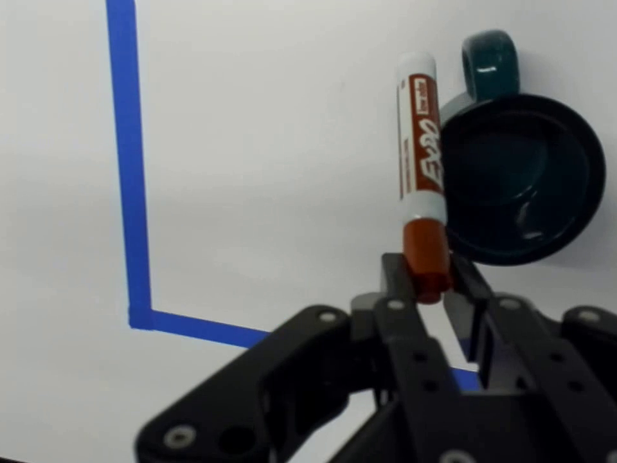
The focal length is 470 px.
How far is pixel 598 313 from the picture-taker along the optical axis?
11.6 cm

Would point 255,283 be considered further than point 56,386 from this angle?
No

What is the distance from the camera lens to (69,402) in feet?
1.812

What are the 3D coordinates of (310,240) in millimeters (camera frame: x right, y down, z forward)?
(2, 7, 406)

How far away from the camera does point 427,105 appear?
0.634 feet

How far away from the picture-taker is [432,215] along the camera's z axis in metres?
0.166

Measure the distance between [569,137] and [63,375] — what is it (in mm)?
542

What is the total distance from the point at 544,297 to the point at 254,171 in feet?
0.862

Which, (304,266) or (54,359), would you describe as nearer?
(304,266)

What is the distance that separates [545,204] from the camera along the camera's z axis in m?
0.309

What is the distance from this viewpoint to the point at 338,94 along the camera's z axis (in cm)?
35.2

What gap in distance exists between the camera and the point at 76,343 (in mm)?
512

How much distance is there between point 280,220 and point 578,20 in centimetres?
26.0

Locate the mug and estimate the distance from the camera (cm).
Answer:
(522,181), 33.2 cm

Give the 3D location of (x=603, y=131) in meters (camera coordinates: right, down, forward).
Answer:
(0.209, -0.071, 0.322)

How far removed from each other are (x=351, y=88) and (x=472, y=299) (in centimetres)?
24.8

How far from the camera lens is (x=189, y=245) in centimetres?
43.4

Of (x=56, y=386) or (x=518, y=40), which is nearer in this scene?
(x=518, y=40)
